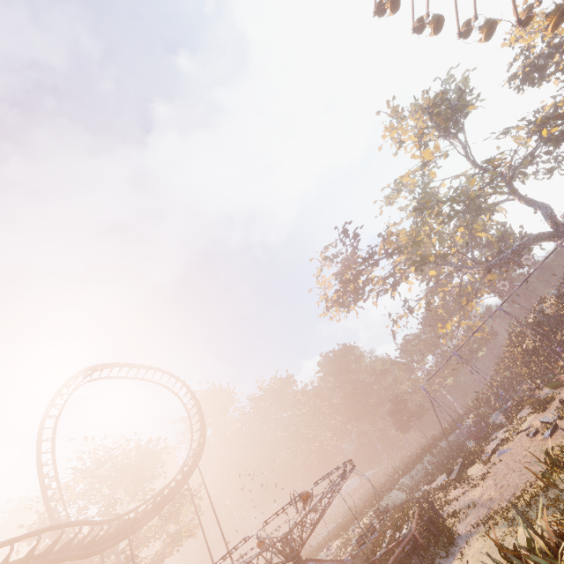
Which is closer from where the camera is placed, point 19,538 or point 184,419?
point 19,538

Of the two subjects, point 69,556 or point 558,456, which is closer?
point 558,456

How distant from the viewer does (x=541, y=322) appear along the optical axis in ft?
86.0

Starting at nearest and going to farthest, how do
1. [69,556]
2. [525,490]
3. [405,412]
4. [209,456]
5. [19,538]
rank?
[525,490], [19,538], [69,556], [405,412], [209,456]

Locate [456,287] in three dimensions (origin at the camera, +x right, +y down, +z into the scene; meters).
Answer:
(31.21, 1.03, 50.56)

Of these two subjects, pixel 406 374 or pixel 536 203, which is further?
pixel 406 374

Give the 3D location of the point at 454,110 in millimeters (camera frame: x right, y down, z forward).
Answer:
(22166, -22052, 36281)

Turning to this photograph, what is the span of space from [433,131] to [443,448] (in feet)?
129

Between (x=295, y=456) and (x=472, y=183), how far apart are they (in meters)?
70.7

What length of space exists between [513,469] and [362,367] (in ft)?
201

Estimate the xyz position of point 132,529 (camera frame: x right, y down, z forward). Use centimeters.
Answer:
(-989, 1637, 1867)

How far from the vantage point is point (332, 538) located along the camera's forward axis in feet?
93.9

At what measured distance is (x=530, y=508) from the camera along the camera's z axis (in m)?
8.02

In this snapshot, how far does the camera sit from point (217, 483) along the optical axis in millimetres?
63312

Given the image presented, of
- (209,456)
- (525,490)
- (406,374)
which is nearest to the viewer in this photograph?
(525,490)

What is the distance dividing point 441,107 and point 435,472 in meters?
46.9

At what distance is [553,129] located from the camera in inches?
937

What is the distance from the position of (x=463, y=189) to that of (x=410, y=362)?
51672 millimetres

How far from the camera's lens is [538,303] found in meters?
30.7

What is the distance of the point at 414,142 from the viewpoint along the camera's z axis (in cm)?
4250

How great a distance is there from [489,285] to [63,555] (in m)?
48.9

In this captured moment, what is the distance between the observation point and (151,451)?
106 feet

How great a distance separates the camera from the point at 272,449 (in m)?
65.9
